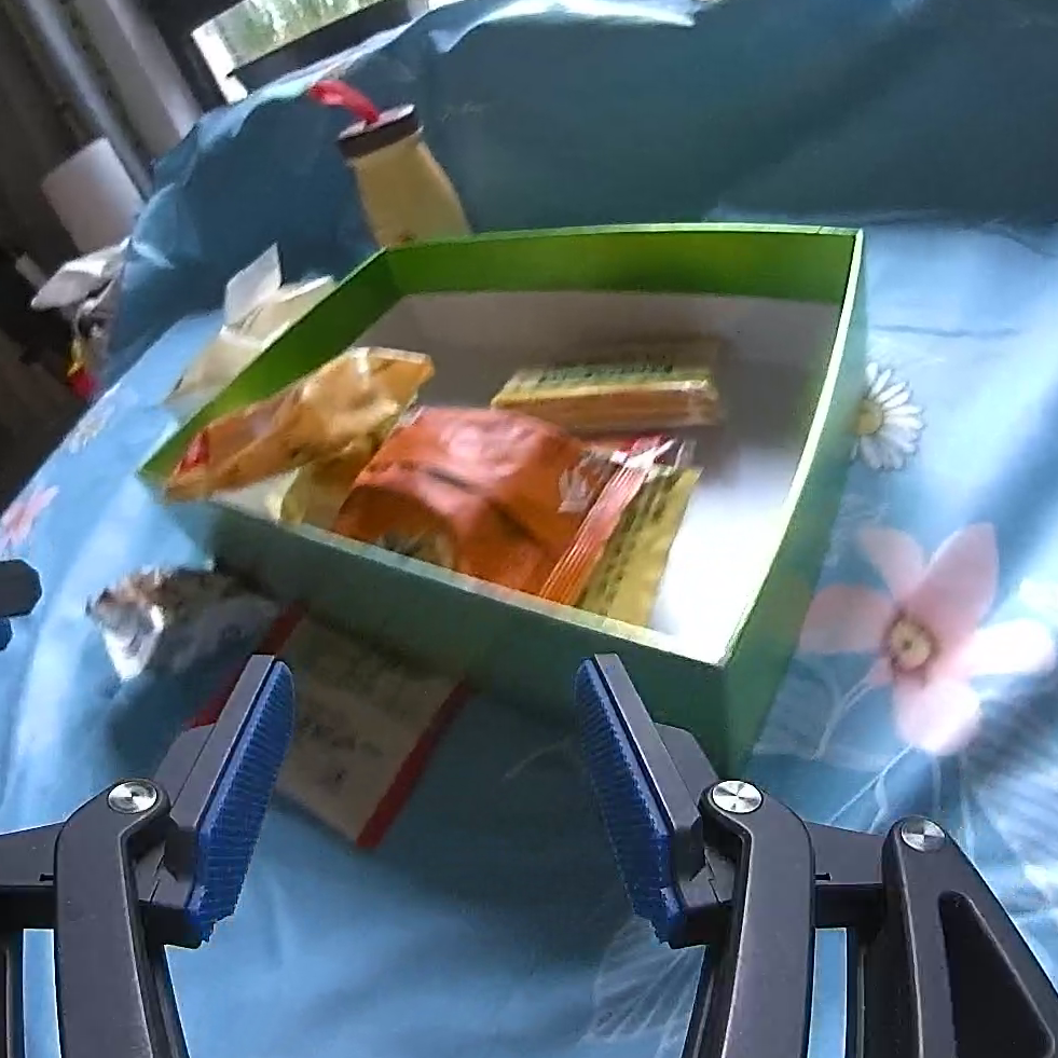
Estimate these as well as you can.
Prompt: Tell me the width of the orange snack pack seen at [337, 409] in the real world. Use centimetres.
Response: 3 cm

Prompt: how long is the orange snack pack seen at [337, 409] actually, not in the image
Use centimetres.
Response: 12 cm

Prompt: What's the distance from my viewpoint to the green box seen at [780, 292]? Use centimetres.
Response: 25 cm

